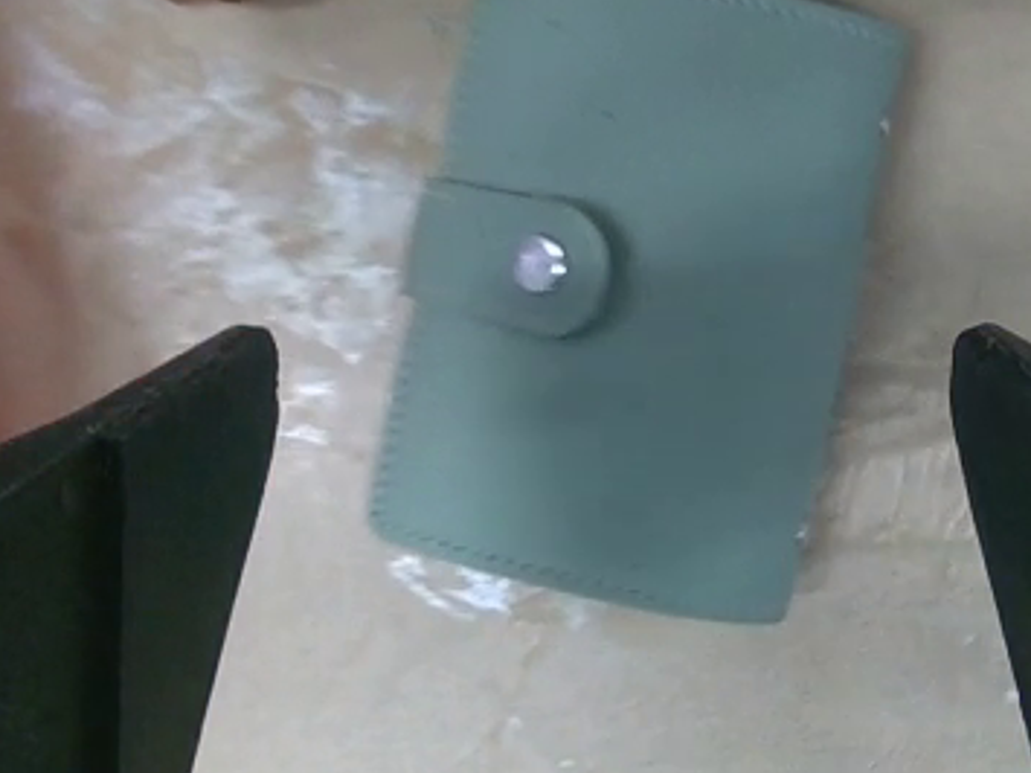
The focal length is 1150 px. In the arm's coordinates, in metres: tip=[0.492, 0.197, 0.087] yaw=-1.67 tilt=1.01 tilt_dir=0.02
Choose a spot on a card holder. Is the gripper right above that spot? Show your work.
Card holder: at (649, 289)
Where the gripper would land: (661, 352)
Offset right in the image ~ -0.002 m
Offset up in the image ~ 0.011 m
Image right, in the arm's axes = (cos(yaw), sin(yaw)) = (cos(-1.67), sin(-1.67)) = (-0.099, -0.995)
Image up, in the arm's axes = (-sin(yaw), cos(yaw)) = (0.995, -0.099)
Move = offset right * image right + offset up * image up = -0.002 * (-0.099, -0.995) + 0.011 * (0.995, -0.099) = (0.011, 0.001) m
New position = tip + move = (0.492, 0.197) + (0.011, 0.001) = (0.503, 0.198) m
Distance to move = sqrt(0.011**2 + 0.001**2) = 0.011 m
Lined up (within 0.02 m)? 0.011 < 0.02, so yes
